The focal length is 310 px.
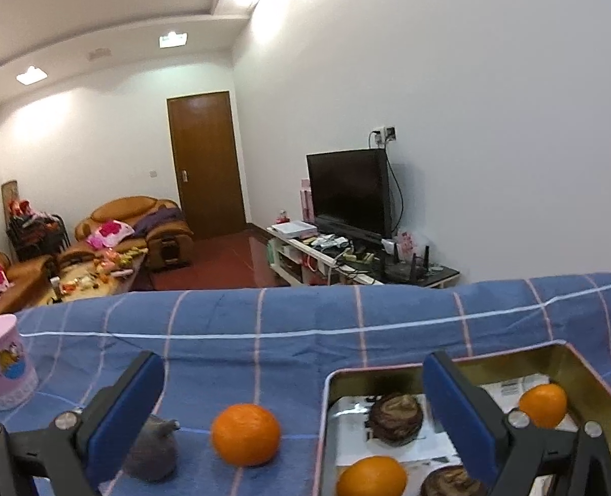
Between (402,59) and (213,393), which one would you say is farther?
(402,59)

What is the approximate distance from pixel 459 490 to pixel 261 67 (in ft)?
11.619

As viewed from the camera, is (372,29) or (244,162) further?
(244,162)

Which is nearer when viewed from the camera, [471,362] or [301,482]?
[301,482]

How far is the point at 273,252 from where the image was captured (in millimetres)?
2515

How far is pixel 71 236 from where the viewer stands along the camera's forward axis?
3317 mm

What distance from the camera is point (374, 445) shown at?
0.177 metres

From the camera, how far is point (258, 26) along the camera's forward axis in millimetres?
2747

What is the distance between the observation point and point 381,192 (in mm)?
1463

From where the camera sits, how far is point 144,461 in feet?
0.457

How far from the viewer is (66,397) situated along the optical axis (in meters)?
0.222

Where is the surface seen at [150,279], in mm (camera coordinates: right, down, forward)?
(-1204, 233, 2209)

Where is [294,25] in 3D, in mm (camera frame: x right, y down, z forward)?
(-70, -1862, 2103)

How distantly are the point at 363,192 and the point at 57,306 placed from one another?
4.822 ft

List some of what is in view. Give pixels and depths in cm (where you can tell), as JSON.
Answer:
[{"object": "grey-brown fruit", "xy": [154, 449], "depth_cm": 14.7}, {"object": "metal tray", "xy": [324, 452]}]

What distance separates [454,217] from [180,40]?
152.07 inches

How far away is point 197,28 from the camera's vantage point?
292.9cm

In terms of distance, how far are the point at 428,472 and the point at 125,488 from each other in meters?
0.206
